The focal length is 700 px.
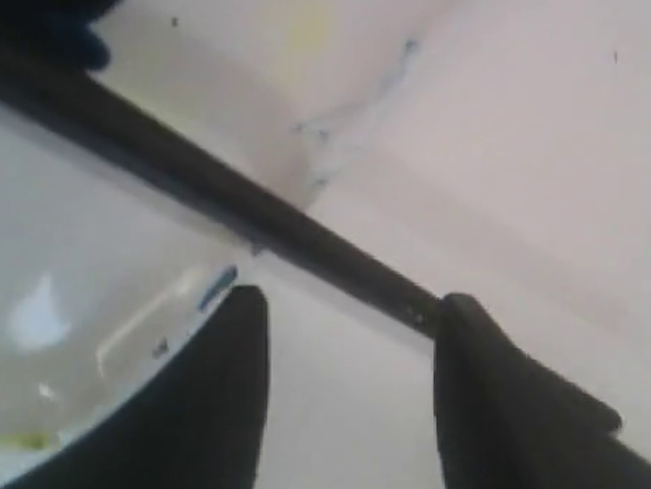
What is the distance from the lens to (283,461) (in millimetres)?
219

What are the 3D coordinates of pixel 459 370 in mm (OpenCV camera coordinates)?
(20, 18, 103)

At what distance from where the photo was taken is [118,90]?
0.493 feet

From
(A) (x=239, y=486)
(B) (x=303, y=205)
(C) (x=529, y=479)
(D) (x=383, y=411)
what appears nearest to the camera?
(C) (x=529, y=479)

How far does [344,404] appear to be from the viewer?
0.215m

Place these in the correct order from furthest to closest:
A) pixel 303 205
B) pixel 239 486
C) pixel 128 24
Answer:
pixel 303 205 → pixel 128 24 → pixel 239 486

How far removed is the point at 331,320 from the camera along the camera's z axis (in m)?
0.197

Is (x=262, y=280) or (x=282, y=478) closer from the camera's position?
(x=262, y=280)

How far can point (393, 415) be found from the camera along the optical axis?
22.4cm

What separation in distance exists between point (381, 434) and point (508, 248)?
0.072 metres

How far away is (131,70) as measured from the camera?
0.490ft

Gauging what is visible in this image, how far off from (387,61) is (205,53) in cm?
4.2

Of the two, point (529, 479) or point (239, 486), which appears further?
point (239, 486)

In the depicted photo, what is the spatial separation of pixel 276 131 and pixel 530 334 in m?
0.114

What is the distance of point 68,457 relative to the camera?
7.5 centimetres

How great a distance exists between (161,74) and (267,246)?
0.050 metres

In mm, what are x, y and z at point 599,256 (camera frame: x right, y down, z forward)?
(87, 4, 219)

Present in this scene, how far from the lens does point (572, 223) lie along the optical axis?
20.8 centimetres

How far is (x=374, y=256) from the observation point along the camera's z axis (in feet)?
0.623

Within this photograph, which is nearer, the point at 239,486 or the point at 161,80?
the point at 239,486

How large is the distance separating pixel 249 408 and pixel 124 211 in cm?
8.0

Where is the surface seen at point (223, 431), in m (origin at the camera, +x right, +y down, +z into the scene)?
(-0.012, 0.023, 0.089)

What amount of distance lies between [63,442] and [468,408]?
12.9cm
